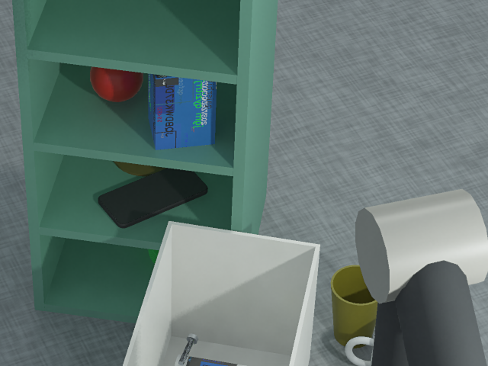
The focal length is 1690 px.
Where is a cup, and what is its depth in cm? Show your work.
Location: (351, 306)
Edges: (352, 265), (356, 336)
Size in pixels = sqrt((356 - 352)**2 + (336 - 265)**2) = 71 px
True size ~ 9.7 cm
Depth = focal length * true size / size in pixels = 1690 * 9.7 / 71 = 230.9 cm
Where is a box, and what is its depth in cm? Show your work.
Location: (181, 111)
Edges: (149, 111), (215, 111)
Size in pixels = 215 - 149 = 66 px
True size ~ 8.7 cm
Depth = focal length * true size / size in pixels = 1690 * 8.7 / 66 = 222.8 cm
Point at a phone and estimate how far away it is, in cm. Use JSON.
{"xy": [152, 196], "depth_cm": 230.1}
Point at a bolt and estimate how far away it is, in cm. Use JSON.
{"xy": [187, 348], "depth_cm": 225.7}
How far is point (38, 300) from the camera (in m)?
2.360
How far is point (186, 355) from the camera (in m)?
2.252
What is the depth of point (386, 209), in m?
1.520
